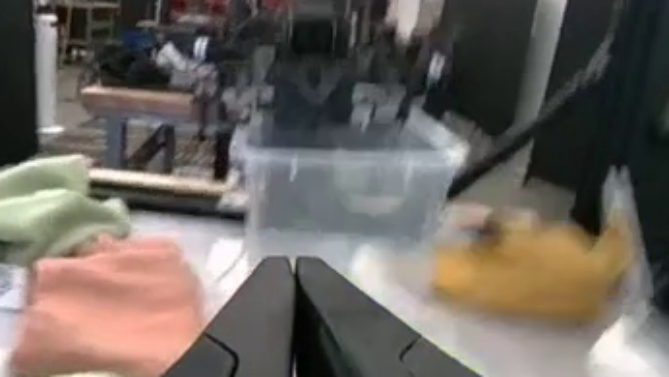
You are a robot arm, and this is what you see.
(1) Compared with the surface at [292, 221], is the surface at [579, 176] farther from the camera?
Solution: Yes.
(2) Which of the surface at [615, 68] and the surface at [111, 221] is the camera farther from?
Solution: surface at [615, 68]
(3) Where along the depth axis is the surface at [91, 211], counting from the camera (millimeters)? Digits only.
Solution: 573
